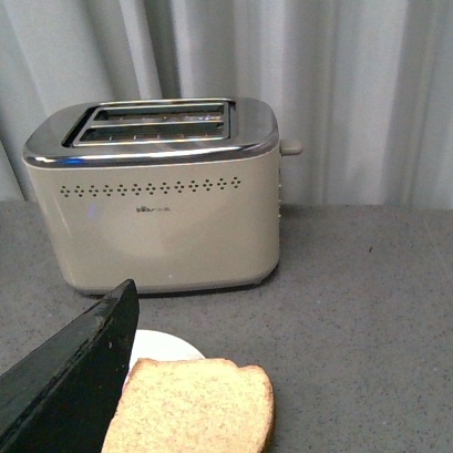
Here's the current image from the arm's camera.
Which direction, right or left, would a camera pan that heads away from the plate seen at column 154, row 345?
right
If the gripper needs to retreat from the bread seen at column 210, row 405, does it go right or left from the camera's viewpoint?
right
Gust hitting the toaster seen at column 158, row 192 on its centre-facing side: would it move left or right in the photo?
left
If the gripper must move toward the toaster seen at column 158, row 192, should it shift left or right in this view?
left
